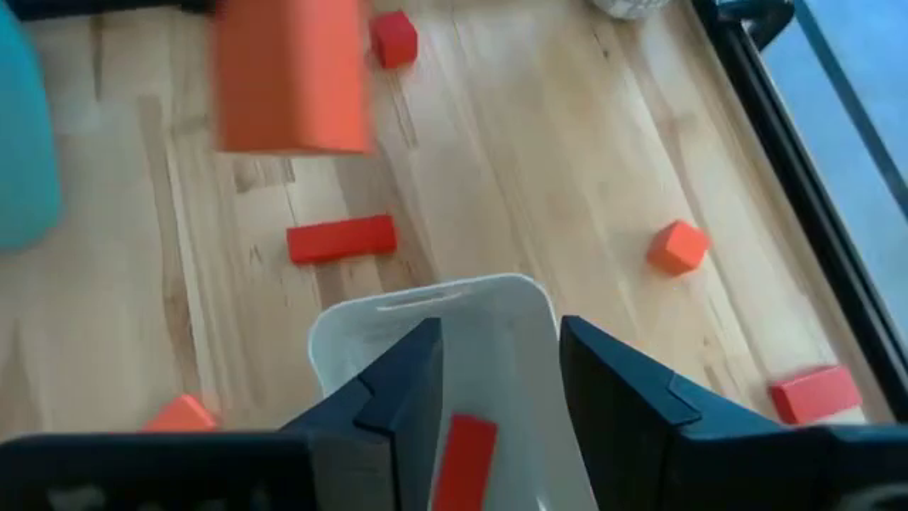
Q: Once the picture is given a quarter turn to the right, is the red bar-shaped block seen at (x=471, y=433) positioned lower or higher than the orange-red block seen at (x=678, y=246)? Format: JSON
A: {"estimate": "higher"}
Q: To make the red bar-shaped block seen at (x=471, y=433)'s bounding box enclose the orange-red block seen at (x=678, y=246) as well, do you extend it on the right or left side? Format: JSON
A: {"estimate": "right"}
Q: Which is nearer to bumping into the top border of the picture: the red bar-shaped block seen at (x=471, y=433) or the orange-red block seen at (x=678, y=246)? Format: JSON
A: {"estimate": "the orange-red block"}
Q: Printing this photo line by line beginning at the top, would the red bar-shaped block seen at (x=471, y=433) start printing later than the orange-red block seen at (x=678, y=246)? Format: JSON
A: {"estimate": "yes"}
